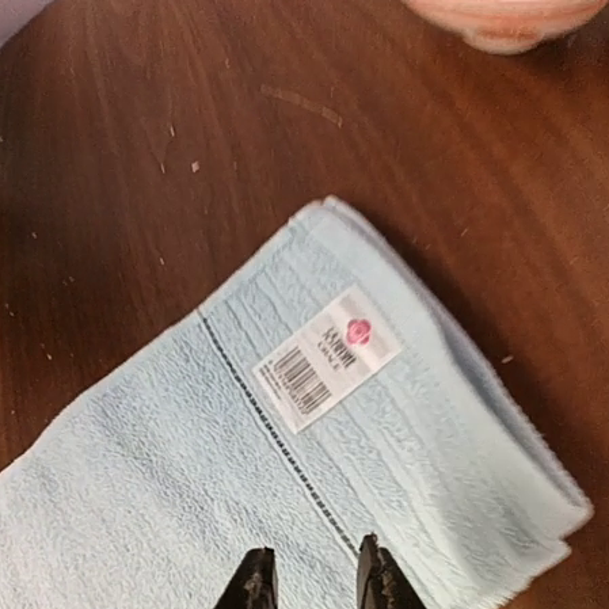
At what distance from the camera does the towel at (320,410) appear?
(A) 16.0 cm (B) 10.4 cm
(A)
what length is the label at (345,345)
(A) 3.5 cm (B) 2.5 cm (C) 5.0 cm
(C)
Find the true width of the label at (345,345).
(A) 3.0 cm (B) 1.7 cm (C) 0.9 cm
(A)
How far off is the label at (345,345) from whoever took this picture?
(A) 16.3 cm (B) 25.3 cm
(A)
